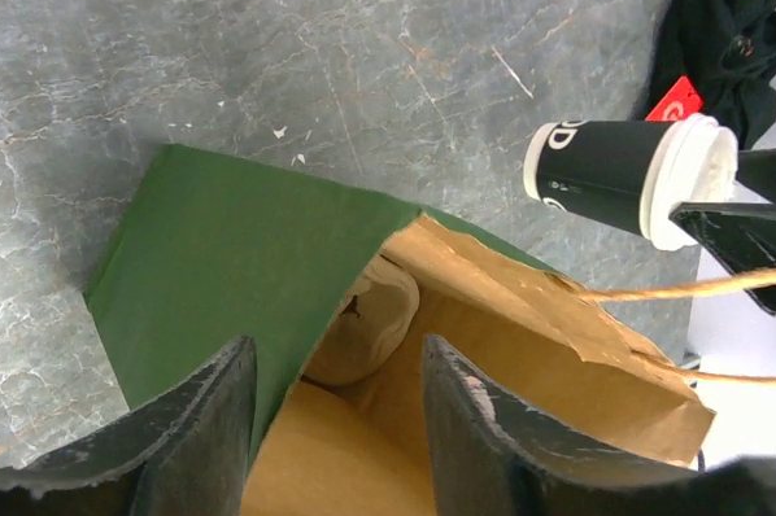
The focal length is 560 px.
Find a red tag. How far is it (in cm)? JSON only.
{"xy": [688, 101], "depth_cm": 58.6}
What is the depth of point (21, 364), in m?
0.349
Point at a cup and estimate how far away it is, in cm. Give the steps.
Location: (611, 171)
Endpoints: (630, 121), (630, 231)
Size in the image = 231 - 121 = 110 px
Actual size ≈ 7.4 cm
Distance = focal length * actual size / size in the image = 560 * 7.4 / 110 = 37.7 cm
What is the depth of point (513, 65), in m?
0.493
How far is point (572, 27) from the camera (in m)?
0.519
